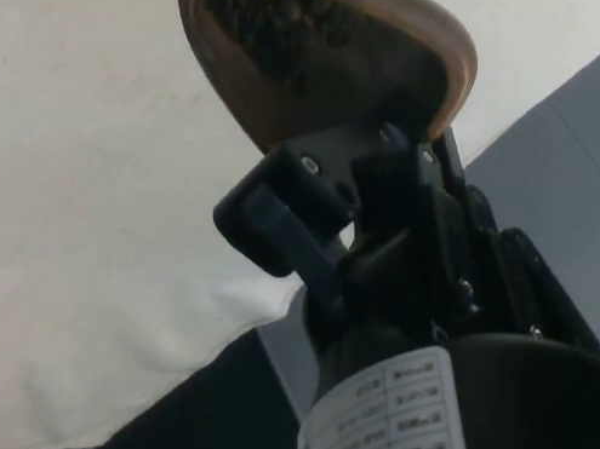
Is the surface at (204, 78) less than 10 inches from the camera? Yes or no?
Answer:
no
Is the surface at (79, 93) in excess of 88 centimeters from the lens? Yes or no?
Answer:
no
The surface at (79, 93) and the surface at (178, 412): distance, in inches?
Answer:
Roughly 44.9 inches in a straight line.
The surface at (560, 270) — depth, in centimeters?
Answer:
Its depth is about 129.3 centimeters.
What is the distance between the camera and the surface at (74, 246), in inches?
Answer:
I'd estimate 23.1 inches.
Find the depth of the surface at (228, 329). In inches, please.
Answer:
About 36.4 inches from the camera.
